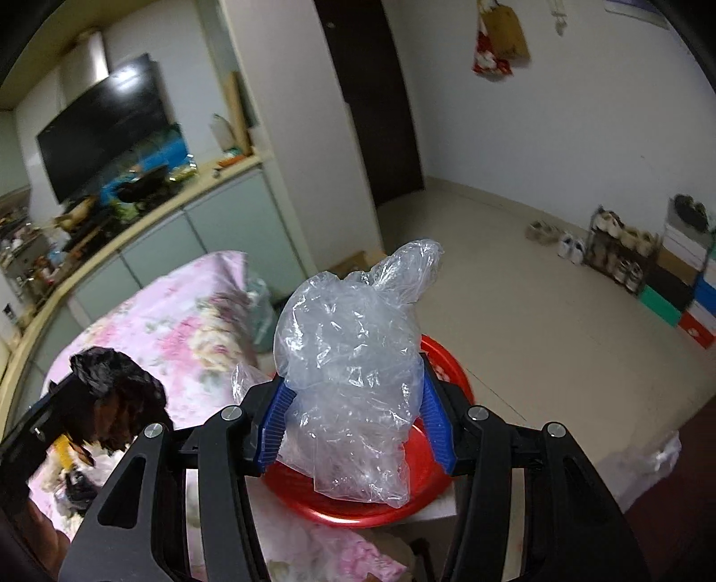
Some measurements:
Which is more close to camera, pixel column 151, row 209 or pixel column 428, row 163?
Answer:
pixel column 151, row 209
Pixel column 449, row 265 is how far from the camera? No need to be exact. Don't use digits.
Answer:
one hundred thirty-nine centimetres
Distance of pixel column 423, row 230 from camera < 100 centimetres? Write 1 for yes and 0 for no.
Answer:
0
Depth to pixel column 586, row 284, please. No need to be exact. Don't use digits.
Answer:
one hundred two centimetres
